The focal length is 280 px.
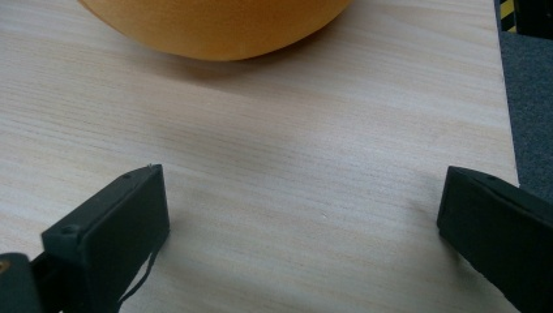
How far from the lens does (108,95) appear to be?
125 millimetres

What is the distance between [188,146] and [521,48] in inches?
49.91

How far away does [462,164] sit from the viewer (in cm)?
10.9

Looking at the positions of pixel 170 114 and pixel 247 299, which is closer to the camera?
pixel 247 299

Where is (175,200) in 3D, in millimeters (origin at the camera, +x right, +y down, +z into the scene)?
(-37, 16, 104)

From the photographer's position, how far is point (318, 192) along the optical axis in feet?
0.34

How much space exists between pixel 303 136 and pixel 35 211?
0.10 meters

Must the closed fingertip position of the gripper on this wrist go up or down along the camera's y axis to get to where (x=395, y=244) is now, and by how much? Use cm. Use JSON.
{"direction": "down", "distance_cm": 2.3}

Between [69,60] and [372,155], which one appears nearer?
[372,155]

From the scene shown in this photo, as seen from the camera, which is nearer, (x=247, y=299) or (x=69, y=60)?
(x=247, y=299)

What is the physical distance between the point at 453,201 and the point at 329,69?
7.9 cm

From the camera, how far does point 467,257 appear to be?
75 mm

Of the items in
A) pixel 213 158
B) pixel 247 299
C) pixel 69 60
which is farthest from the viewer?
pixel 69 60

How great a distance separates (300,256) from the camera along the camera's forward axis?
0.09 metres

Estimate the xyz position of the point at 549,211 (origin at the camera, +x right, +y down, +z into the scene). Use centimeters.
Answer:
(5.8, 1.2, 6.0)

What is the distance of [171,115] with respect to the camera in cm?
12.0

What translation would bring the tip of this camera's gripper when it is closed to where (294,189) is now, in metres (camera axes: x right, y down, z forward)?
(-0.002, 0.006, -0.007)

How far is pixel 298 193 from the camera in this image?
0.10 m

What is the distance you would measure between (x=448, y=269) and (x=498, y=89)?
86 millimetres

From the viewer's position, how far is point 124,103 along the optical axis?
123 millimetres

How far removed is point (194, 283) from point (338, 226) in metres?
0.05

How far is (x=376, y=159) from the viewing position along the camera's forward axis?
110 millimetres

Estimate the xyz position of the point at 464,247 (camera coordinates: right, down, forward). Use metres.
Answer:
(0.051, 0.025, 0.076)

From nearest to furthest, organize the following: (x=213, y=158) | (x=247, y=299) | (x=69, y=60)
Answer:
(x=247, y=299) < (x=213, y=158) < (x=69, y=60)

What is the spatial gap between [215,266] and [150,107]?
0.240 ft

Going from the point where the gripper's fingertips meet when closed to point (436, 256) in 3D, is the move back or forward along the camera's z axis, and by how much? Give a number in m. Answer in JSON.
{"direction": "back", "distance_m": 0.018}

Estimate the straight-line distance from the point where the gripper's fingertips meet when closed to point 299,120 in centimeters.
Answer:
2.2
